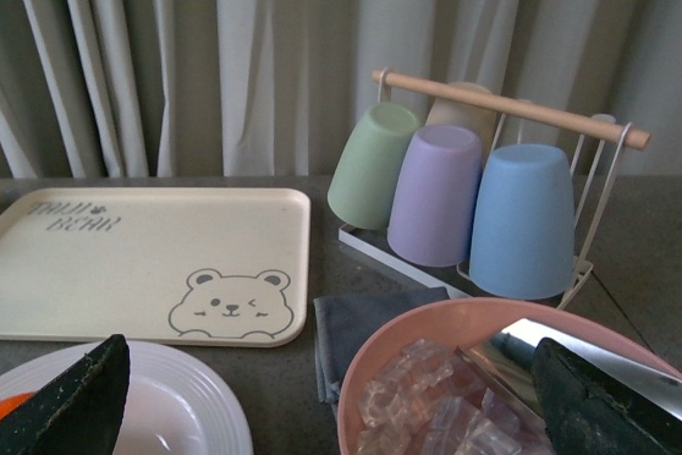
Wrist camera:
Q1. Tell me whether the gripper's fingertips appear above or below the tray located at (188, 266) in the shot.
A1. below

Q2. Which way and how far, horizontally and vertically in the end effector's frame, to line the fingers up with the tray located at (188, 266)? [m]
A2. 0.118 left, 0.211 down

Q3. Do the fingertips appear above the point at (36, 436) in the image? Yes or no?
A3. yes

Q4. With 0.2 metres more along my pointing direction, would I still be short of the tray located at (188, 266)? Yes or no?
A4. yes

